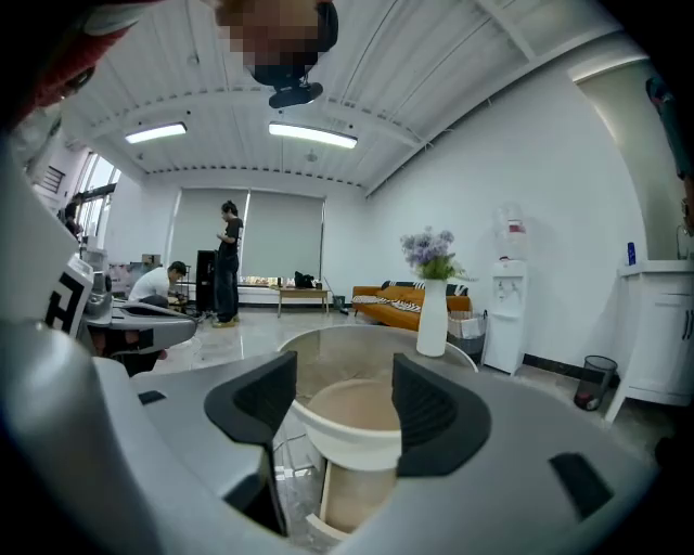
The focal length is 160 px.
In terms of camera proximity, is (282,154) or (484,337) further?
(282,154)

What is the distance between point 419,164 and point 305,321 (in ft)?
9.737

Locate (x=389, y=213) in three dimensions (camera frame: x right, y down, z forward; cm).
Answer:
(79.5, -120.5, 288.2)

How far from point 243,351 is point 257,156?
323.8 cm

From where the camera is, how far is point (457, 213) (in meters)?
1.624

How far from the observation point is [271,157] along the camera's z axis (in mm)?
2505

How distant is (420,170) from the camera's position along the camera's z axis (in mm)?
2117

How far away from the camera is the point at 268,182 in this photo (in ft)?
9.841

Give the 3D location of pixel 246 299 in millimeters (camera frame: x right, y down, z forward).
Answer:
(-1986, 434, 2955)

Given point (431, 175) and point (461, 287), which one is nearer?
point (461, 287)

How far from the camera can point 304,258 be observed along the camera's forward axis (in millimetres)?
3451

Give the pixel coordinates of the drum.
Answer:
(352, 418)

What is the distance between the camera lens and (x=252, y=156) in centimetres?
240.5

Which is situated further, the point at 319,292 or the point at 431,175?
the point at 319,292

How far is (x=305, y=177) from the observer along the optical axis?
320.7cm

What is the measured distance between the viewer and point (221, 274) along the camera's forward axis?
173.3 centimetres

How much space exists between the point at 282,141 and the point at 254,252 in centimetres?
215.3

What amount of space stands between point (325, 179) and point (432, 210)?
2.478 meters
